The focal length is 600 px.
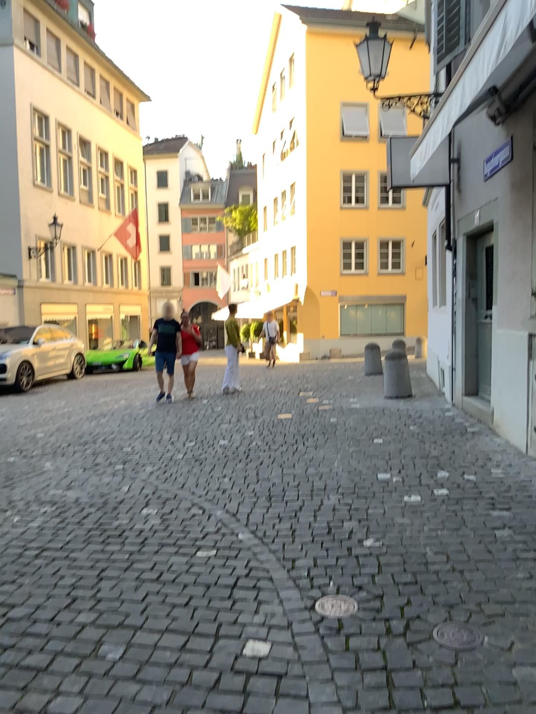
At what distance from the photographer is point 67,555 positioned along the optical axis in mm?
3098

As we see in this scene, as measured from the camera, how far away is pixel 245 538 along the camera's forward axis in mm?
3336

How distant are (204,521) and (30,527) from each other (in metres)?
1.02

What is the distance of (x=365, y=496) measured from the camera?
3965 mm

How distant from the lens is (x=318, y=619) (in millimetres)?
2451

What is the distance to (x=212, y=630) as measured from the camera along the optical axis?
7.76 ft

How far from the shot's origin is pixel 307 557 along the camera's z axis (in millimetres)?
3061

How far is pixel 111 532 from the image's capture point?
3.42m

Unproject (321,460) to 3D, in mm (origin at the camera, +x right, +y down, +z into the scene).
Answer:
(450, 924, 4945)

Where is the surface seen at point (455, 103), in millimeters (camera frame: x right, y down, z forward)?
(1179, -1542, 3727)

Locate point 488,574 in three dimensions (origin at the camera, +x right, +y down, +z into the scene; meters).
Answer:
(1.02, 1.04, 2.74)

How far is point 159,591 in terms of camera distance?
106 inches

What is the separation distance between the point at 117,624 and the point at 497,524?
2.10m

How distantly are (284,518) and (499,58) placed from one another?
2698 mm

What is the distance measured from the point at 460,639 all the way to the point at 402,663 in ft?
0.92

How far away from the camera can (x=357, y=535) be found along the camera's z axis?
331cm
